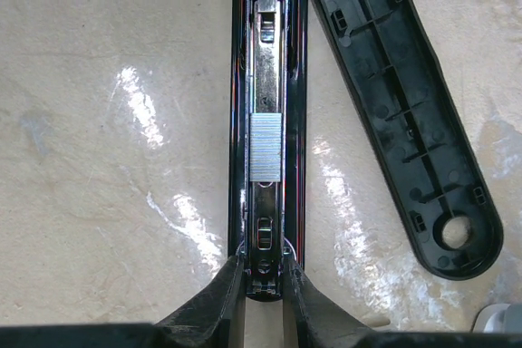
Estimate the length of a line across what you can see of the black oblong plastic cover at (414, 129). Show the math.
Physical size: about 4.0 cm
Opposite edges: (373, 146), (457, 113)
Size in pixels = sqrt((457 - 373)^2 + (146 - 113)^2) = 90 px
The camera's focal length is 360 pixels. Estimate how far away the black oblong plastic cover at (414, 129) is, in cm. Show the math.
Depth = focal length * physical size / size in pixels = 360 * 4.0 / 90 = 16.0 cm
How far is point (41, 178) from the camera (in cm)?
16.8
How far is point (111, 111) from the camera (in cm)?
16.4
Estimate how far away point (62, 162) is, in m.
0.167
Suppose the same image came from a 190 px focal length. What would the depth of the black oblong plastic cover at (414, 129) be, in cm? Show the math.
Depth = focal length * physical size / size in pixels = 190 * 4.0 / 90 = 8.4 cm
